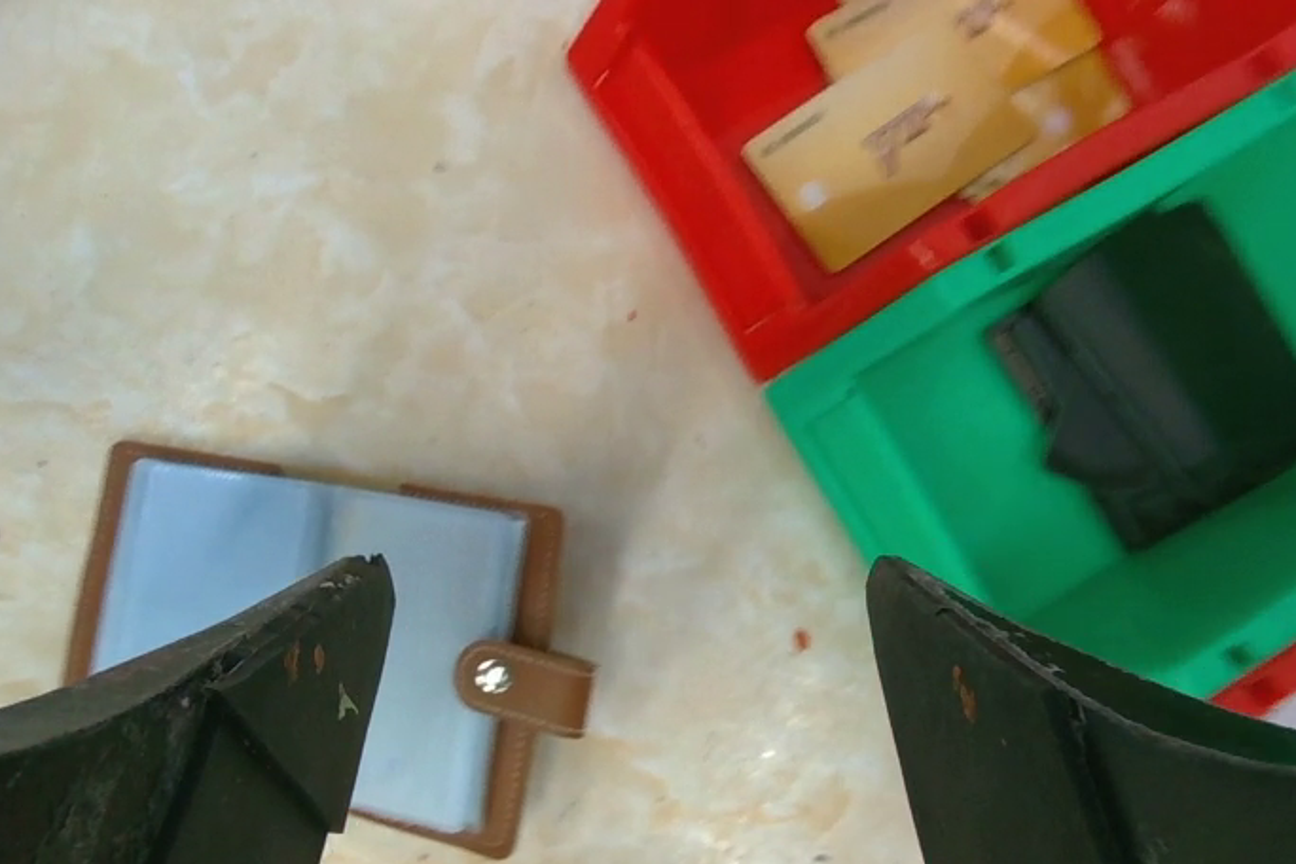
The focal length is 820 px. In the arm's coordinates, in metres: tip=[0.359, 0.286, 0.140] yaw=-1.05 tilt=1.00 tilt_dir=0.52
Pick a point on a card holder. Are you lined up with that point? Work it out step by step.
Card holder: at (518, 683)
Spot straight below the gripper: (625, 569)
Error right in the image: about -0.030 m
Error up in the image: about -0.032 m
Image right, in the arm's axes = (cos(yaw), sin(yaw)) = (cos(-1.05), sin(-1.05)) = (0.498, -0.867)
Image up, in the arm's axes = (-sin(yaw), cos(yaw)) = (0.867, 0.498)
Move = error right * image right + error up * image up = -0.030 * (0.498, -0.867) + (-0.032) * (0.867, 0.498) = (-0.043, 0.010) m
New position = tip + move = (0.359, 0.286) + (-0.043, 0.010) = (0.316, 0.296) m
Distance to move = sqrt((-0.043)^2 + 0.010^2) = 0.044 m
Lined up (within 0.02 m)? 0.044 >= 0.02, so no
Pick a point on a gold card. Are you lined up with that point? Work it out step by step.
Gold card: at (914, 124)
Spot straight below the gripper: (625, 569)
Error right in the image: about 0.096 m
Error up in the image: about 0.150 m
Image right, in the arm's axes = (cos(yaw), sin(yaw)) = (cos(-1.05), sin(-1.05)) = (0.498, -0.867)
Image up, in the arm's axes = (-sin(yaw), cos(yaw)) = (0.867, 0.498)
Move = error right * image right + error up * image up = 0.096 * (0.498, -0.867) + 0.150 * (0.867, 0.498) = (0.178, -0.009) m
New position = tip + move = (0.359, 0.286) + (0.178, -0.009) = (0.537, 0.277) m
Distance to move = sqrt(0.178^2 + (-0.009)^2) = 0.178 m
Lined up (within 0.02 m)? 0.178 >= 0.02, so no
